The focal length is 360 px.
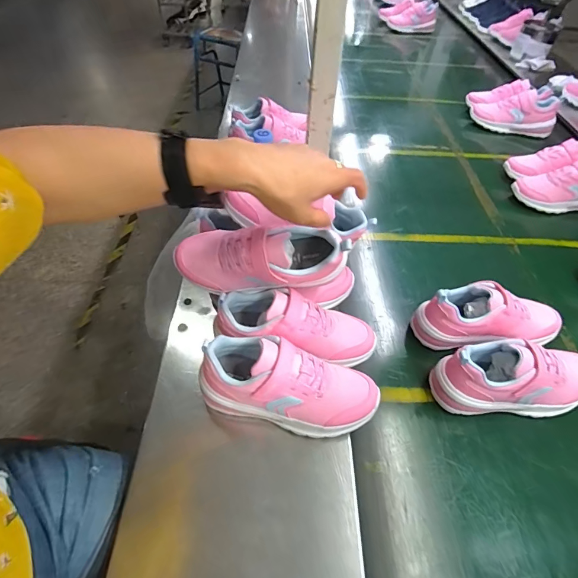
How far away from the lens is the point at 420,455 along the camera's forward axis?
0.496 meters

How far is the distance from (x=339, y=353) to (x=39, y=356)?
1377 mm

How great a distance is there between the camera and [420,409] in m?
0.533

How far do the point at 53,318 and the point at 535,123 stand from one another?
1.898 m

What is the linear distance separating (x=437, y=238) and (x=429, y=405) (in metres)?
0.397

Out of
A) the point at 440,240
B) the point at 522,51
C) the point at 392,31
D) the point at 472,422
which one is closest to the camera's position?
the point at 472,422

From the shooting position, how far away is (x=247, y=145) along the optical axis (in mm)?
327

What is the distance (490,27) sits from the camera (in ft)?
5.707

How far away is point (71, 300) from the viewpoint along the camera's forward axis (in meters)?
1.593

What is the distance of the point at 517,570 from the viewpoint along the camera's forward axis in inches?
16.55

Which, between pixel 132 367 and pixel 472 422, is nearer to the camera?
pixel 472 422

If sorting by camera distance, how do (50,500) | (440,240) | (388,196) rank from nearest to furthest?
(50,500)
(440,240)
(388,196)

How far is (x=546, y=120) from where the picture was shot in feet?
3.592

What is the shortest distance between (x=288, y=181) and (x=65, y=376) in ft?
4.564

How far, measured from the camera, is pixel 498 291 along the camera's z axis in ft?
1.803

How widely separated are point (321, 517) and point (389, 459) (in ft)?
0.410

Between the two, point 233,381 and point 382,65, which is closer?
point 233,381

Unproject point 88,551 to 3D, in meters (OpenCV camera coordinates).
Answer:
(-0.232, 0.304, 0.421)

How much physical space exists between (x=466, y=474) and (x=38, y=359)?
1.505 meters

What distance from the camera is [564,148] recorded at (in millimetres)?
897

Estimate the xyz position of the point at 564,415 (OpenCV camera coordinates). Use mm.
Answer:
(406, 186, 536)

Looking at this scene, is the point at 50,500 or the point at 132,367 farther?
the point at 132,367

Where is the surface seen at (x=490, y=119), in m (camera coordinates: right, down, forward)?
(0.625, -0.526, 1.132)
